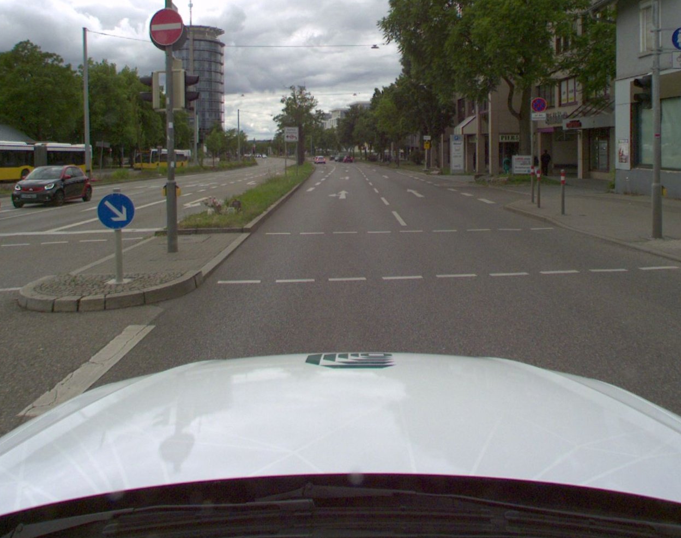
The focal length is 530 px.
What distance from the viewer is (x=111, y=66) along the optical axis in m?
70.5

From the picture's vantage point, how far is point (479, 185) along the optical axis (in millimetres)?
25849

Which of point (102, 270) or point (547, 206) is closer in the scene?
point (102, 270)

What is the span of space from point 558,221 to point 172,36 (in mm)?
8860

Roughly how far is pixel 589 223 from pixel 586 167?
21196mm

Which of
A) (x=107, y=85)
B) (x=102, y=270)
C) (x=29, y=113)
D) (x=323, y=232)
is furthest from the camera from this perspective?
(x=107, y=85)

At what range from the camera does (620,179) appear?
17721 millimetres

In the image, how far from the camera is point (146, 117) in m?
76.3

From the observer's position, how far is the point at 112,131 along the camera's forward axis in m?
70.5

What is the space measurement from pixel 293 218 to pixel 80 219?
6394mm

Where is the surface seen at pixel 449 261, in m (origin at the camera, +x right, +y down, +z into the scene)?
(1.54, -0.14, 7.65)

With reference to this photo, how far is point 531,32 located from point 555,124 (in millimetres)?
14687

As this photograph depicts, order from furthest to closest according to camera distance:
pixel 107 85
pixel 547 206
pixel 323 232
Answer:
pixel 107 85
pixel 547 206
pixel 323 232

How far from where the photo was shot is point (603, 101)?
21.8m

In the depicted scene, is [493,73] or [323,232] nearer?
[323,232]

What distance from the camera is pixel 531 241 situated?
9.35 metres

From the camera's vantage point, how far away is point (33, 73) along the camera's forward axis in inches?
1899

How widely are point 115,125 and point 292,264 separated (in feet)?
239

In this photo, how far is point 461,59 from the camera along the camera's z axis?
73.5 feet

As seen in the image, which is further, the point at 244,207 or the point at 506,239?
the point at 244,207

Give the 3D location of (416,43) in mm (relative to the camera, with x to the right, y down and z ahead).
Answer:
(3753, -10886, 24402)

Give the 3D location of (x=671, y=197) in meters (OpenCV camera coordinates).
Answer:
(9.38, -2.02, 14.87)

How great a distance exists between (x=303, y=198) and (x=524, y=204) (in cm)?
881
